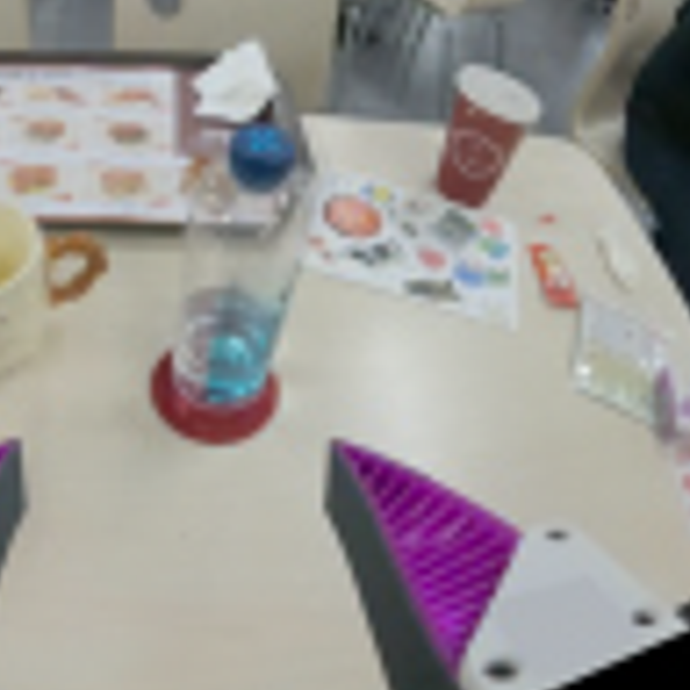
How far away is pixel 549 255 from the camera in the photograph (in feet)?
2.067

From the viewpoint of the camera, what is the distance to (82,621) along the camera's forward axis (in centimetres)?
32.3

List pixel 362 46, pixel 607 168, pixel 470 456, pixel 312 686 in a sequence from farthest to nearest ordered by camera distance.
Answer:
1. pixel 362 46
2. pixel 607 168
3. pixel 470 456
4. pixel 312 686

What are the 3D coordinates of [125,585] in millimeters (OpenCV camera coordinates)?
(-121, 151, 345)

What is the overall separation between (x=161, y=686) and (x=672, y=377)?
0.490m

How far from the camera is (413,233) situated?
1.960ft

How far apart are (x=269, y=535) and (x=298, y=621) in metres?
0.062

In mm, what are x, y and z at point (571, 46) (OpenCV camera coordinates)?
(1397, -1585, 3154)

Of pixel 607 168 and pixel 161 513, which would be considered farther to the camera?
pixel 607 168

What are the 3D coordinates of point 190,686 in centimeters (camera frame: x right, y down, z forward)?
(-7.4, 20.4, 32.0)

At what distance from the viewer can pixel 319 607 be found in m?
0.372

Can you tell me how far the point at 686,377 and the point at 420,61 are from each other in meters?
2.327

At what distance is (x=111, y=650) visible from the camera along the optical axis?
1.045 ft

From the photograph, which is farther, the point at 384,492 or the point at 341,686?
the point at 341,686

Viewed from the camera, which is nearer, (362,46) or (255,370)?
(255,370)

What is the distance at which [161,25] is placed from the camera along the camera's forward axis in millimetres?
731

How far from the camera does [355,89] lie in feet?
7.351

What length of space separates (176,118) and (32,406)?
1.174ft

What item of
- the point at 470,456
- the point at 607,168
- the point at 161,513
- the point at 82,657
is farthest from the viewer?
the point at 607,168

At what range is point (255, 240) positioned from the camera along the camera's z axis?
278 mm

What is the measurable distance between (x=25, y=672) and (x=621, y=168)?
156.5 cm

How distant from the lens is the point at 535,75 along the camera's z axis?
273.3cm
